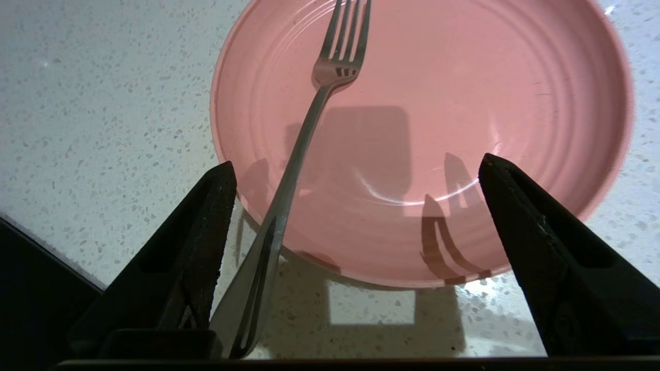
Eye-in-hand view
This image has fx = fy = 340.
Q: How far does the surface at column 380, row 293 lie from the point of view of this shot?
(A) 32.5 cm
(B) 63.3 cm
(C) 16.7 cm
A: (C) 16.7 cm
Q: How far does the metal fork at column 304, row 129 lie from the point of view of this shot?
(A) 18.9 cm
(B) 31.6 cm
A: (A) 18.9 cm
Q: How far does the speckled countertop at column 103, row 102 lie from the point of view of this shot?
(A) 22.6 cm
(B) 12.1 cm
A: (A) 22.6 cm
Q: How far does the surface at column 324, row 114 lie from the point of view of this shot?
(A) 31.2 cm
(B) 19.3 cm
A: (B) 19.3 cm
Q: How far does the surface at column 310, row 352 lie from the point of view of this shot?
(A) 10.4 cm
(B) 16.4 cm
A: (B) 16.4 cm
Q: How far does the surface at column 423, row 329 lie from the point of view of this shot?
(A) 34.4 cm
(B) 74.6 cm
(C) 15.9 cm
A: (C) 15.9 cm
